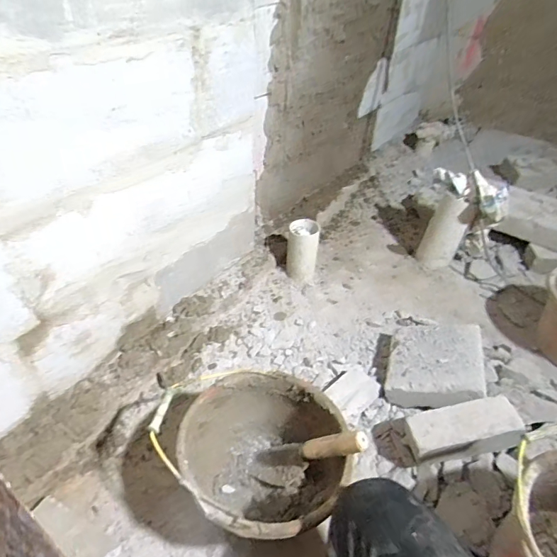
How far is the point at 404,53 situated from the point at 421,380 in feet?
5.535

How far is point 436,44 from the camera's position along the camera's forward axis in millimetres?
2101

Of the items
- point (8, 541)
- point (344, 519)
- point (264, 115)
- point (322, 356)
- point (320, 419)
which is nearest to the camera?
point (8, 541)

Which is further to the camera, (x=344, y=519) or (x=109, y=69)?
(x=109, y=69)

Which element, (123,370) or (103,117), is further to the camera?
(123,370)

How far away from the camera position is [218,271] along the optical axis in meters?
1.121

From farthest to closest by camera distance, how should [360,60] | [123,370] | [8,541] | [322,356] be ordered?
[360,60], [322,356], [123,370], [8,541]

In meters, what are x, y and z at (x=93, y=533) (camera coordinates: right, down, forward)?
(-0.321, 0.441, 0.687)

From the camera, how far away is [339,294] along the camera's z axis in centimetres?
122.9

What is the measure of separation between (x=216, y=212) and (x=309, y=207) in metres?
0.561

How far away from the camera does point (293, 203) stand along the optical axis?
149.6 centimetres

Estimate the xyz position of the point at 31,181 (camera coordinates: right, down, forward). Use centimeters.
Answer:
(-37.0, -14.5, 59.5)

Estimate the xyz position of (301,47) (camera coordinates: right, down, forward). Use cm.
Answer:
(6.8, -67.9, 116.5)

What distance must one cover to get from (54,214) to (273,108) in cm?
74.7

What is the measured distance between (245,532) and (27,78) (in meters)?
0.688

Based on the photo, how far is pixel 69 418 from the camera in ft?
2.601

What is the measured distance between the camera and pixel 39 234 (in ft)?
2.097

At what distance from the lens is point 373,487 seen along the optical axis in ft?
1.700

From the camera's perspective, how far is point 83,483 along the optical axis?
770 mm

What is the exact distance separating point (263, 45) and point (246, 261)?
0.583m

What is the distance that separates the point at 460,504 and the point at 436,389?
8.47 inches

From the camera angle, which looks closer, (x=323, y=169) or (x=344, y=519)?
(x=344, y=519)

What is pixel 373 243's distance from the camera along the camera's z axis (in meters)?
1.463
